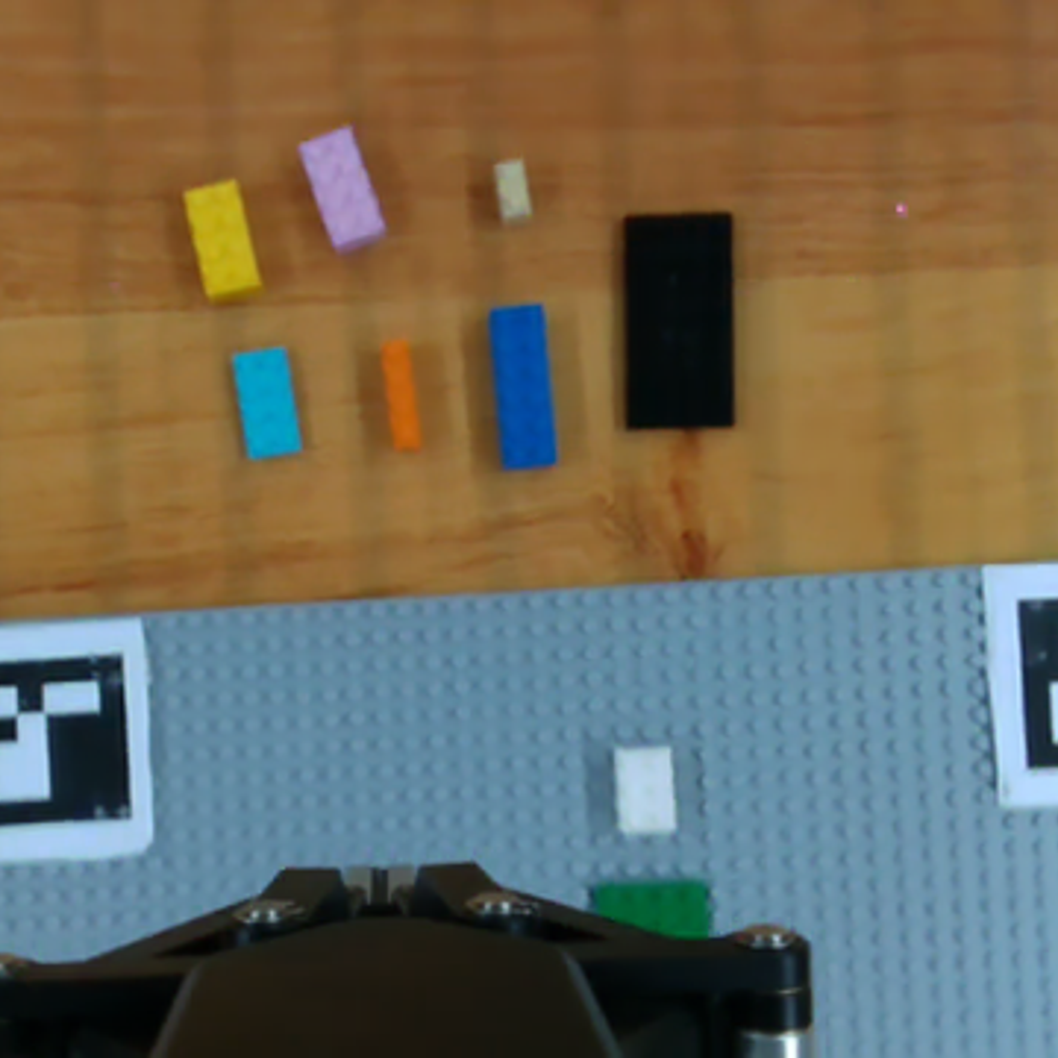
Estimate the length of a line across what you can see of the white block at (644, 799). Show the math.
True span ≈ 2.6 cm
Edges: (642, 749), (647, 837)
Span in the image = √((647 - 642)² + (837 - 749)²) = 88 px
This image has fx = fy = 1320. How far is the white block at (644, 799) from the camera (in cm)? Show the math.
Depth = focal length × true span / span in the image = 1320 × 2.6 / 88 = 39.0 cm
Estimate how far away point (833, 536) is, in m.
0.398
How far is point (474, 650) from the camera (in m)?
0.400
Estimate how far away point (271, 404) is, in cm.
40.2
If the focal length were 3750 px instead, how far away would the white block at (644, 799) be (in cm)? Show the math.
Depth = focal length × true span / span in the image = 3750 × 2.6 / 88 = 110.8 cm
